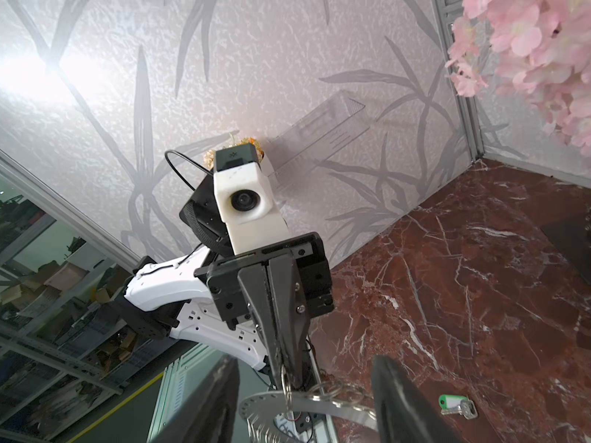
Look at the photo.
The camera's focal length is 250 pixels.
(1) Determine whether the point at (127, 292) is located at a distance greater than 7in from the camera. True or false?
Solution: true
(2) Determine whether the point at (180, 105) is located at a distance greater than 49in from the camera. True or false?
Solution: false
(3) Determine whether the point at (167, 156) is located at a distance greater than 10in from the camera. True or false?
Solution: true
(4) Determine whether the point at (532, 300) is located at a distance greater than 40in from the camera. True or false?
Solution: false
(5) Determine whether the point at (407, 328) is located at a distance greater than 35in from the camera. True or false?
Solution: false
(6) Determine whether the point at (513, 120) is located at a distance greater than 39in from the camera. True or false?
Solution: false
